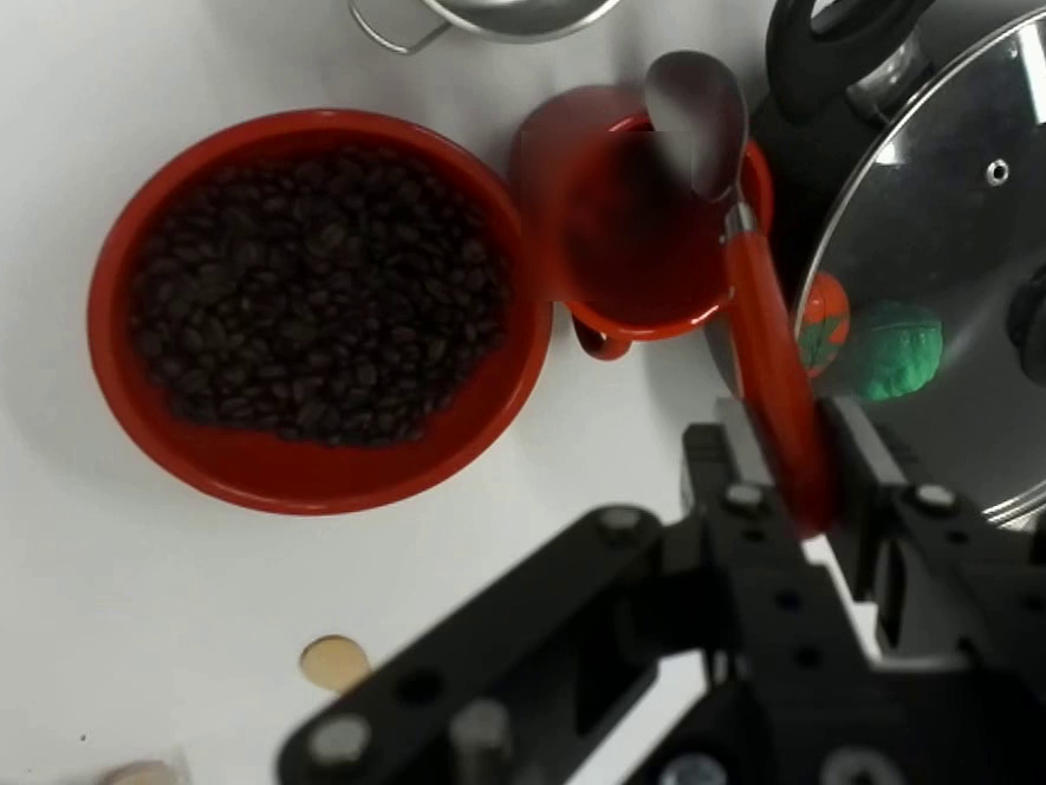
Vertical direction in the photo, the wide red bowl at pixel 274,475 to the red cup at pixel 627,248: up.
The horizontal direction the red cup must move in the image to reach the wide red bowl at pixel 274,475 is left.
